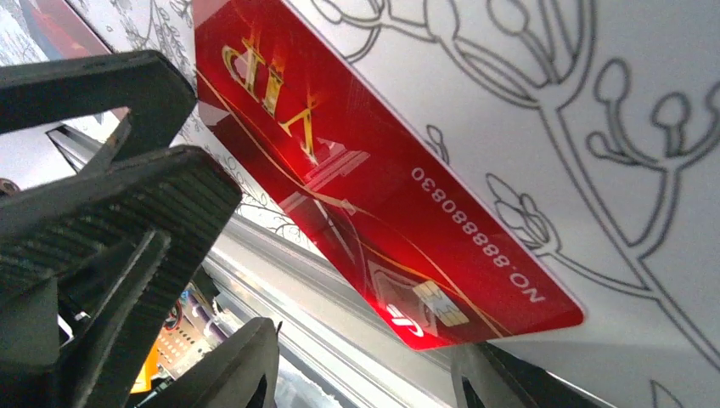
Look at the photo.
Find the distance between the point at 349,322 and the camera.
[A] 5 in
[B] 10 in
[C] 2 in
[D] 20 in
A
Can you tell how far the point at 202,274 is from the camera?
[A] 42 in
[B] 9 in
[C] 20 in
B
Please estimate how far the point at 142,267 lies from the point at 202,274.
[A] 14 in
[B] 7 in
B
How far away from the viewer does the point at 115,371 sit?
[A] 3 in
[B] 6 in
A
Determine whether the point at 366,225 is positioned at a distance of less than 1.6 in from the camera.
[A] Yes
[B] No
B
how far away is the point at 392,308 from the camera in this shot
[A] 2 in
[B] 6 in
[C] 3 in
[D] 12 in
C
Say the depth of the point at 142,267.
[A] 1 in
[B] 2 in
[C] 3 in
C
